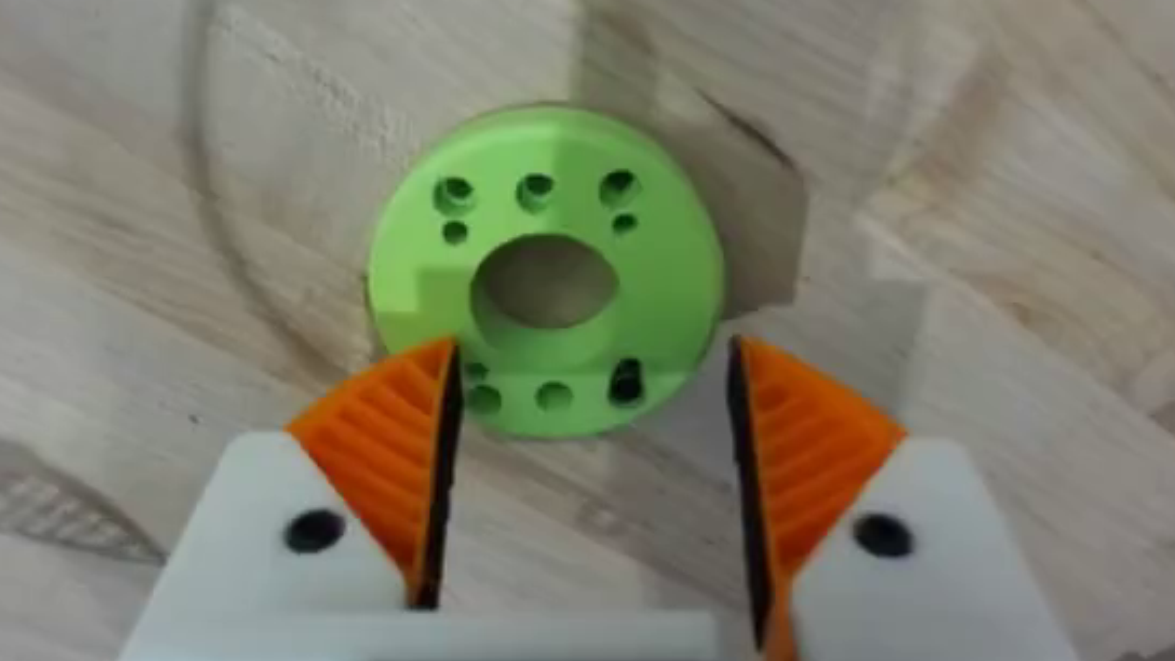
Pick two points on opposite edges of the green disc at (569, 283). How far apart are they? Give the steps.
Actual size ≈ 8.6 cm
Opposite edges: (417, 162), (688, 377)
Size in pixels = √((688 - 417)² + (377 - 162)²) = 346 px
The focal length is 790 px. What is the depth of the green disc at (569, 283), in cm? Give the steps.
Depth = focal length · actual size / size in pixels = 790 · 8.6 / 346 = 19.6 cm
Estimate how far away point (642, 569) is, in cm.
27.0
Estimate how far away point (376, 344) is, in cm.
22.6
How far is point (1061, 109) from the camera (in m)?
0.190
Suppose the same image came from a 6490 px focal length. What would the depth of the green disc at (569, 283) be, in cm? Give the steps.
Depth = focal length · actual size / size in pixels = 6490 · 8.6 / 346 = 161.3 cm
